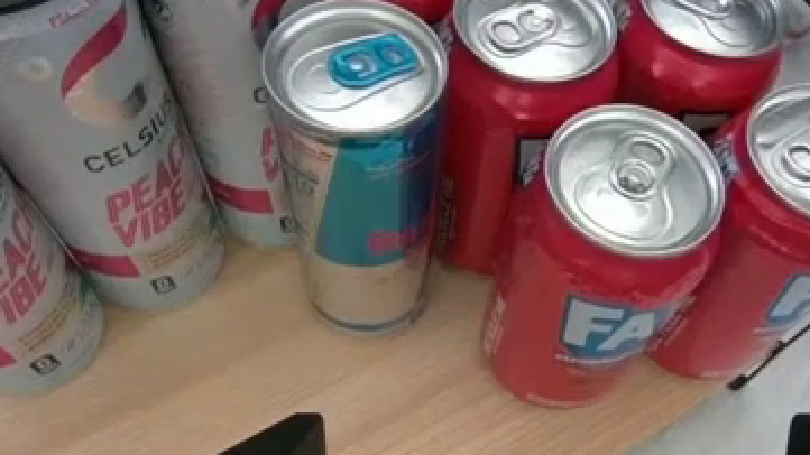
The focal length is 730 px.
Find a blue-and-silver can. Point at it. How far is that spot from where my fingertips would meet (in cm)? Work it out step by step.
Where the fingertips would meet: pixel (551, 443), depth ≈ 11.0 cm
Blue-and-silver can: pixel (357, 162), depth ≈ 20.4 cm
Forward = object depth - fingertip depth = 20.4 - 11.0 = 9.4 cm
Right of the fingertips ≈ -4.6 cm
Down from the fingertips ≈ -6.2 cm
Straight-line distance = √(forward² + right² + down²) = √(9.4² + (-4.6)² + (-6.2)²) = 12.2 cm
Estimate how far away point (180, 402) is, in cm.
29.0
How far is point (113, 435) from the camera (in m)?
0.28
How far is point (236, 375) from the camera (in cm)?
29.8
